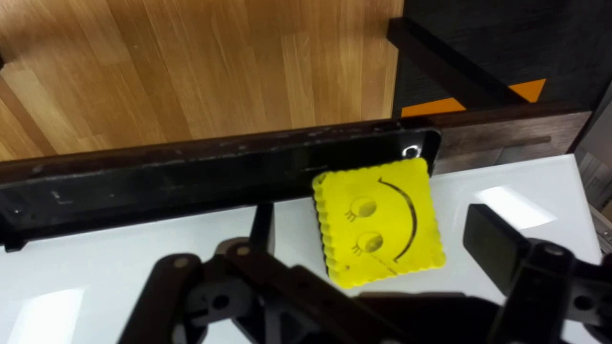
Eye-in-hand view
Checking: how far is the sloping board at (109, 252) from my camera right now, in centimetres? Somewhere near 16.3 centimetres.
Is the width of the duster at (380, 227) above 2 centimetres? yes
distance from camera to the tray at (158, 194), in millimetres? Looks like 159 millimetres.
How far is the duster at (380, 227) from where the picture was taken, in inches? Close to 6.0 inches.
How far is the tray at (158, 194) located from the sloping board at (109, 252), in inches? Just about 1.4 inches.
